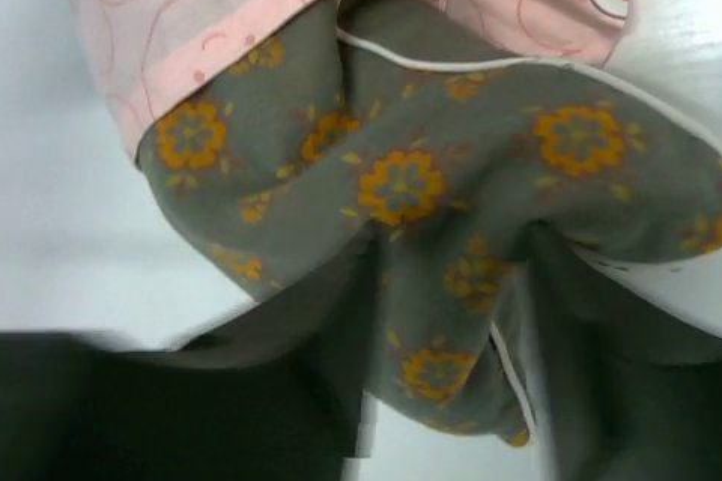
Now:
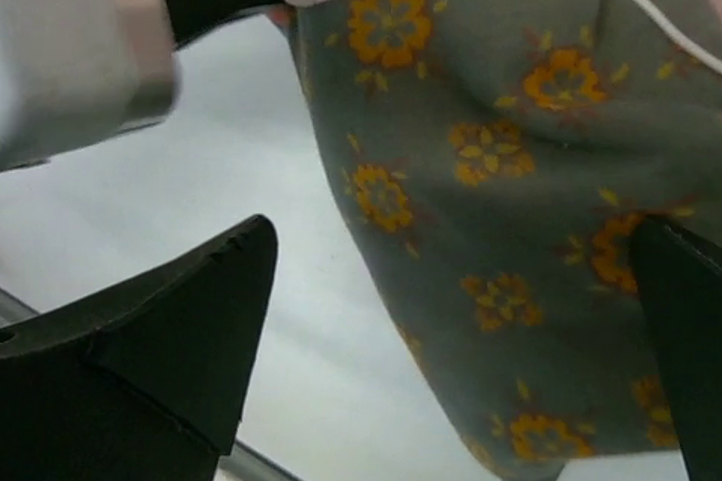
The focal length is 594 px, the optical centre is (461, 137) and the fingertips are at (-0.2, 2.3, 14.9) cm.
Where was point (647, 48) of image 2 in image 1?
[388, 82]
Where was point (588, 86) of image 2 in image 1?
[352, 132]
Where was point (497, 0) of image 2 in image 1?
[267, 93]
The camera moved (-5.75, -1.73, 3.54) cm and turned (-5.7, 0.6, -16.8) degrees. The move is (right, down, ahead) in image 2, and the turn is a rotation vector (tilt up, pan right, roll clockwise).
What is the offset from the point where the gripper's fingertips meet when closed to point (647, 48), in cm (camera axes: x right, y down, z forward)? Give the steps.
In image 1: (388, 82)
Lens distortion: small
Corrected for the turn = (388, 82) rotated by (5.7, -0.6, 16.8) degrees = (409, 2)
Shift in x = 409 − 647 = -238 px
Pixels from centre = 409 − 461 = -52 px
Depth = (focal length × move right − pixels from centre × move ahead) / shift = (594 × (-5.75) − (-52) × 3.54) / (-238) = (-3415.5 − (-184.08)) / (-238) = -3231.42 / (-238) = 13.6 cm
Right of the camera = (x − centre x) × depth / focal length = (647 − 461) × 13.6 / 594 = 4.3 cm
Down from the camera = (y − centre y) × depth / focal length = (48 − 137) × 13.6 / 594 = -2.0 cm
Offset = (right, down, depth) − fingertips = (4.3, -2.0, 13.6) − (-0.2, 2.3, 14.9) = (4.5, -4.3, -1.3) cm
Would the fingertips close on that exact spot? no
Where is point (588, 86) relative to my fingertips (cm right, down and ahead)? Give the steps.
In image 1: (352, 132)
Lens distortion: small
Corrected for the turn = (352, 132) rotated by (5.7, -0.6, 16.8) degrees = (360, 41)
Shift in x = 360 − 588 = -228 px
Pixels from centre = 360 − 461 = -101 px
Depth = (focal length × move right − pixels from centre × move ahead) / shift = (594 × (-5.75) − (-101) × 3.54) / (-228) = (-3415.5 − (-357.54)) / (-228) = -3057.96 / (-228) = 13.4 cm
Right of the camera = (x − centre x) × depth / focal length = (588 − 461) × 13.4 / 594 = 2.9 cm
Down from the camera = (y − centre y) × depth / focal length = (86 − 137) × 13.4 / 594 = -1.2 cm
Offset = (right, down, depth) − fingertips = (2.9, -1.2, 13.4) − (-0.2, 2.3, 14.9) = (3.1, -3.5, -1.5) cm
Would the fingertips close on that exact spot? no
